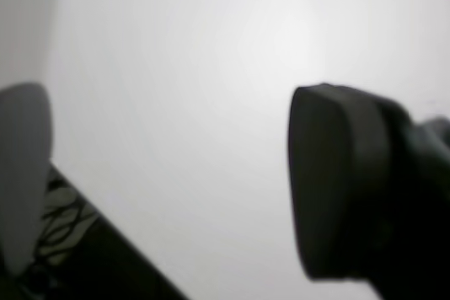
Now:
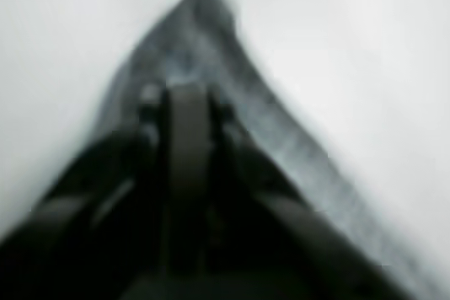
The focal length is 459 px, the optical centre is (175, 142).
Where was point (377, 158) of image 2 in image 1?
out of view
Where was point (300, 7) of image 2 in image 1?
out of view
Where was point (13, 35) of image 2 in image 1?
out of view
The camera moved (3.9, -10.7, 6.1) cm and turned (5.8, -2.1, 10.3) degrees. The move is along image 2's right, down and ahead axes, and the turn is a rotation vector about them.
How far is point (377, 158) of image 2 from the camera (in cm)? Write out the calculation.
In image 1: out of view, so can't triangulate
Depth ≈ 20.1 cm
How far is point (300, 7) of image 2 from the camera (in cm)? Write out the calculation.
In image 1: out of view, so can't triangulate
Depth ≈ 21.5 cm
